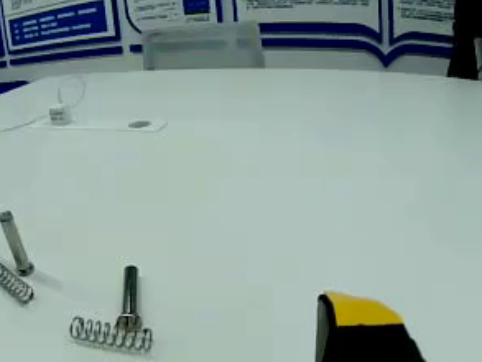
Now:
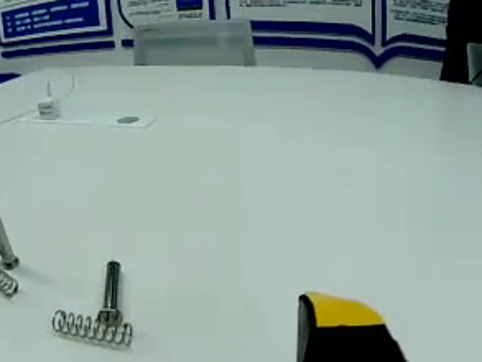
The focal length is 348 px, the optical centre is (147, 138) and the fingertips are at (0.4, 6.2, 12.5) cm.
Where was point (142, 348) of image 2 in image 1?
[160, 353]
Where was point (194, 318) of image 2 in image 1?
[213, 321]
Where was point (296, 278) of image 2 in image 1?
[311, 278]
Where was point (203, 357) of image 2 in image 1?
[221, 360]
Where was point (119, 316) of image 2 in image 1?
[138, 321]
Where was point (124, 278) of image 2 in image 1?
[142, 283]
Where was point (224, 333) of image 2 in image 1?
[242, 335]
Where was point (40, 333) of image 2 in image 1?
[57, 340]
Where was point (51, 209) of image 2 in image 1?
[65, 214]
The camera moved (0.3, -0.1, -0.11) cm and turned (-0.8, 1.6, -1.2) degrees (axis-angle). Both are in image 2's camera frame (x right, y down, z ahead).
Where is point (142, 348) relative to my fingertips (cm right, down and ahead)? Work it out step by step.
In image 1: (160, 353)
Lens distortion: too large to triangulate
Estimated depth ≈ 18.8 cm
Right of the camera ≈ -0.3 cm
Down from the camera ≈ 13.0 cm
Offset = (right, down, depth) − fingertips = (-0.3, 13.0, 18.8) − (0.4, 6.2, 12.5) = (-0.7, 6.8, 6.3) cm
Would the fingertips close on that exact spot? no
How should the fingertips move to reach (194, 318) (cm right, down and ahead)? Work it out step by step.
In image 1: (213, 321)
Lens distortion: too large to triangulate
Estimated depth ≈ 20.9 cm
Right of the camera ≈ 3.2 cm
Down from the camera ≈ 12.1 cm
Offset = (right, down, depth) − fingertips = (3.2, 12.1, 20.9) − (0.4, 6.2, 12.5) = (2.8, 5.9, 8.4) cm
Would the fingertips close on that exact spot? no
